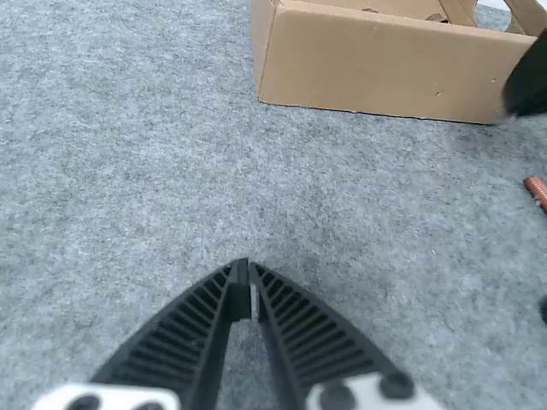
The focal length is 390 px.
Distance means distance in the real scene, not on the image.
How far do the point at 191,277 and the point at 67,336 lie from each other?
5.5cm

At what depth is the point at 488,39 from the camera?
8.73 inches

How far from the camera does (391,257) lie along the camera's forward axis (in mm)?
210

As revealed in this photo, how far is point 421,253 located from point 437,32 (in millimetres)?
123

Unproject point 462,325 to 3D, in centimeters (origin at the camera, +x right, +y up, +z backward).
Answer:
(9.6, -6.1, -19.6)

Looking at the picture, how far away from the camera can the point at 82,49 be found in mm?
250

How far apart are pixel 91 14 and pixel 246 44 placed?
11.0 cm

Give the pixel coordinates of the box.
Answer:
(385,73)

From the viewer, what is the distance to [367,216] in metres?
0.221

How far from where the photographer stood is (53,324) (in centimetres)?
16.1

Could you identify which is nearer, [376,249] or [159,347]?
[159,347]

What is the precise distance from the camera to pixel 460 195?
0.244 meters

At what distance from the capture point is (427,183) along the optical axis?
24.4cm

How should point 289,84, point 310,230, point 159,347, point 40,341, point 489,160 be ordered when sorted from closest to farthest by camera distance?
1. point 159,347
2. point 40,341
3. point 310,230
4. point 289,84
5. point 489,160

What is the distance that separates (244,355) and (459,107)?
217 mm

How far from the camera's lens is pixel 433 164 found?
0.834 ft

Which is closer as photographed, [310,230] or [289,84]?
[310,230]

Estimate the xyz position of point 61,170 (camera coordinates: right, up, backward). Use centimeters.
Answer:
(-10.9, 1.8, -20.0)
